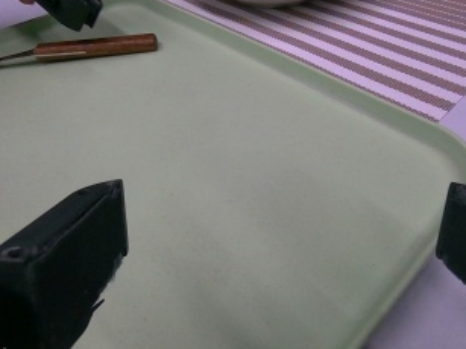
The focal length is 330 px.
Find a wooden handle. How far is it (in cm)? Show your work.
Position in the image: (125, 44)
Edge pixels: (33, 53), (156, 42)
Apparent size = sqrt((156 - 33)^2 + (53 - 42)^2) = 123 px
Real size ≈ 10.2 cm
Depth = focal length * real size / apparent size = 330 * 10.2 / 123 = 27.4 cm
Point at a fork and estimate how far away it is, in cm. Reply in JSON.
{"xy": [97, 47], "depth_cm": 27.3}
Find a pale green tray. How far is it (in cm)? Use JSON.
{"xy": [287, 176], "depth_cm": 17.8}
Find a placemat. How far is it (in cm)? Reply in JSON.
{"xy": [410, 41], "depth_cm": 26.7}
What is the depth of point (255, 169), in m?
0.183
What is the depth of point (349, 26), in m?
0.291
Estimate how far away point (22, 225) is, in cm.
16.9
